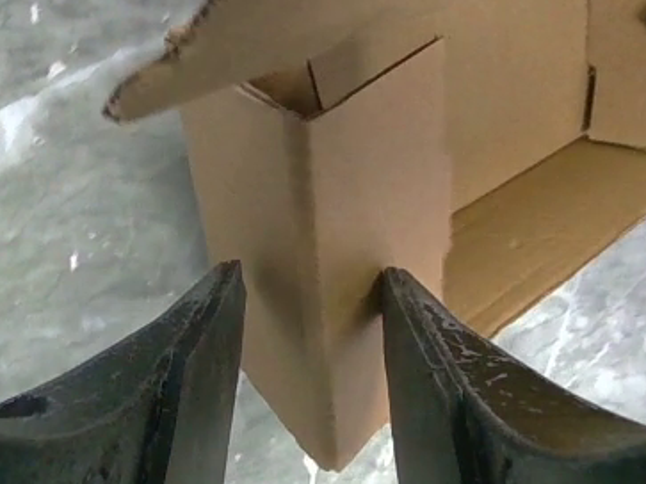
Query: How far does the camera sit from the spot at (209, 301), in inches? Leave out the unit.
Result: 4.8
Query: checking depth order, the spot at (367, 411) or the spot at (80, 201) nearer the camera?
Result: spot at (367, 411)
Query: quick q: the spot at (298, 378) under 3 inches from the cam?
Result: nope
